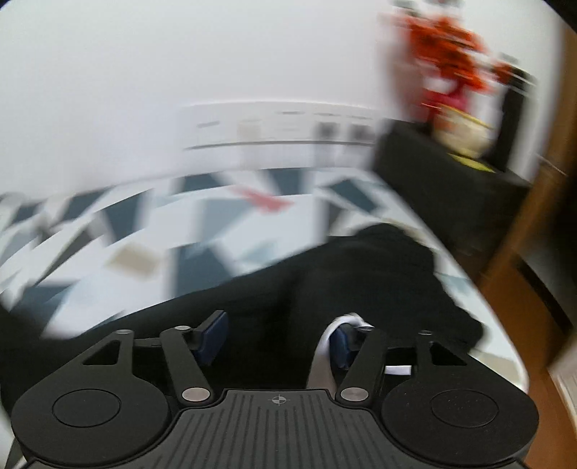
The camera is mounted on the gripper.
Of the spot at (349, 176) and the spot at (477, 211), the one with the larger depth is the spot at (349, 176).
The camera is separated from the spot at (384, 70) by 468 millimeters.
The spot at (414, 230) is at a depth of 457 millimeters.
The spot at (416, 171) and the spot at (349, 176) sit about 161 millimeters from each other.
